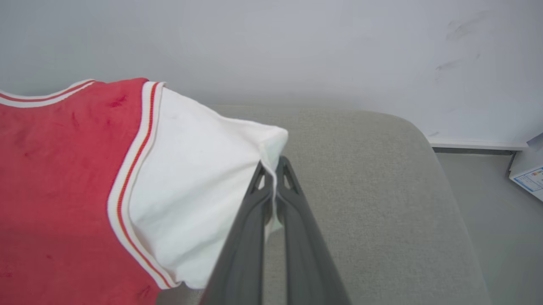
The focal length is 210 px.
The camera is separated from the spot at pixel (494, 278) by 45.7 cm.
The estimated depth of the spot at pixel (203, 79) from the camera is 51.4 cm.
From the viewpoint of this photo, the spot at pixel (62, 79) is 52.4 cm away.
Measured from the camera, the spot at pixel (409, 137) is 36.5 cm away.
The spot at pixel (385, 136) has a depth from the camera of 36.2 cm.
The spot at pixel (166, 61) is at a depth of 47.3 cm.
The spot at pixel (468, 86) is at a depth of 50.3 cm.
